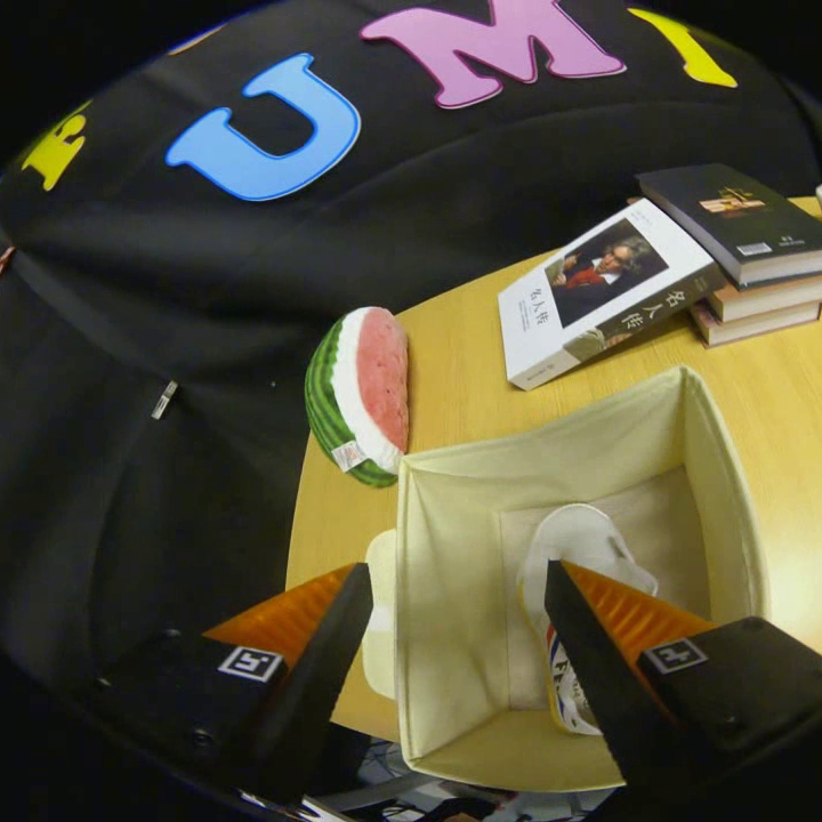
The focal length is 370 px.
Input: Give me the width of the watermelon-slice cushion located at column 359, row 394, please.
Output: The watermelon-slice cushion located at column 359, row 394: about 14 cm.
Input: Can you tell me whether the watermelon-slice cushion located at column 359, row 394 or the cream fabric storage box located at column 712, row 457 is closer to the camera?
Output: Should be the cream fabric storage box.
